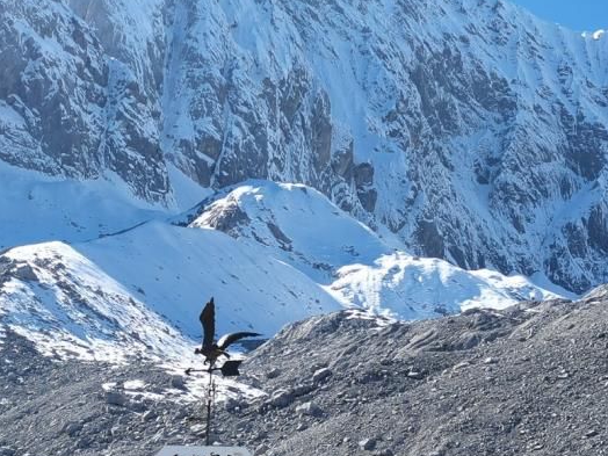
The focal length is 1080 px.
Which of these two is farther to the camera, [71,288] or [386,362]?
[71,288]

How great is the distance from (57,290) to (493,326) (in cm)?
2328

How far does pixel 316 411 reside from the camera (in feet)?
105

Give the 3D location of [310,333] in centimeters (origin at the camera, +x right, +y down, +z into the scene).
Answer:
(23, 447, 4549)

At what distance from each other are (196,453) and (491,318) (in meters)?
33.1

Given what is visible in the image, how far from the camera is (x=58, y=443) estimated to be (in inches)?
1298

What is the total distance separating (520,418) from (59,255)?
3606 centimetres

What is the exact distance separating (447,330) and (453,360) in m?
3.80

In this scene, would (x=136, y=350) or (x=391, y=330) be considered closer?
(x=391, y=330)

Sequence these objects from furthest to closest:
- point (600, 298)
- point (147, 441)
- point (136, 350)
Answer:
point (136, 350) → point (600, 298) → point (147, 441)

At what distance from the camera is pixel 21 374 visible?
4166 cm

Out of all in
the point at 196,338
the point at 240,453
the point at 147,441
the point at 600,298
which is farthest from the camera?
the point at 196,338

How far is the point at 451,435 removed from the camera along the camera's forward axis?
26.6 metres

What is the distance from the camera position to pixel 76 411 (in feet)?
115

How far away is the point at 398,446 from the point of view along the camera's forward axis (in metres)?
27.1

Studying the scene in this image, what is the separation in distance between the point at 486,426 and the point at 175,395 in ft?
44.8

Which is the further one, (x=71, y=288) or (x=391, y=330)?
(x=71, y=288)

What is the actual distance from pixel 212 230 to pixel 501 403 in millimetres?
52663

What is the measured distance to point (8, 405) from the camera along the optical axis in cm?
3826

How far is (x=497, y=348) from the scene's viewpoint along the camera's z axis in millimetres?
33635

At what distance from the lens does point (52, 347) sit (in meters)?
44.8

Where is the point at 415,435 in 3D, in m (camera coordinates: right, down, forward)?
(2.79, 5.25, 27.45)

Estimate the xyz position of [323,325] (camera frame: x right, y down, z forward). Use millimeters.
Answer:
(775, 4170, 46050)
